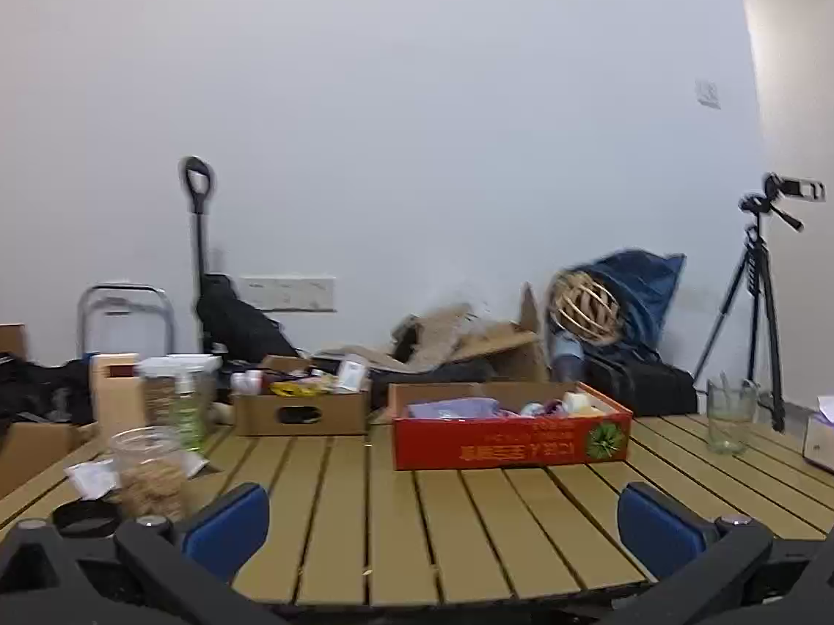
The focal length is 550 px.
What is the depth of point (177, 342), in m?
1.376
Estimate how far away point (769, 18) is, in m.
2.384
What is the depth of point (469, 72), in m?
1.397
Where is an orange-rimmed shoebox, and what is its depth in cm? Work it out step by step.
Location: (496, 441)
Endpoints: (393, 427), (630, 422)
Apparent size = √((630 − 393)² + (427 − 422)²) = 237 px
Physical size ≈ 32.0 cm
Depth = focal length × physical size / apparent size = 550 × 32.0 / 237 = 74.3 cm
